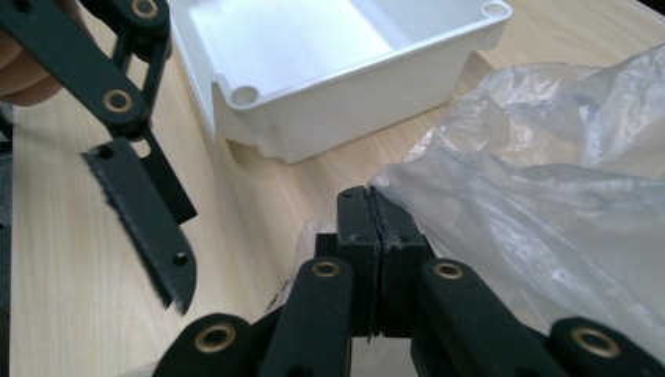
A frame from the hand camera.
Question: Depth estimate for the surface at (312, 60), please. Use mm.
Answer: 320 mm.

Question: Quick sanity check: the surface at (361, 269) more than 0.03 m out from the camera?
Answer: Yes.

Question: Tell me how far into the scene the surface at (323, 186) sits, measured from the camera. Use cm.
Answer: 24.9 cm.

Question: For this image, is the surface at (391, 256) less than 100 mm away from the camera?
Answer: Yes.

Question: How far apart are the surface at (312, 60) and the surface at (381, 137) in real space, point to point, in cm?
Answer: 10.9 cm.

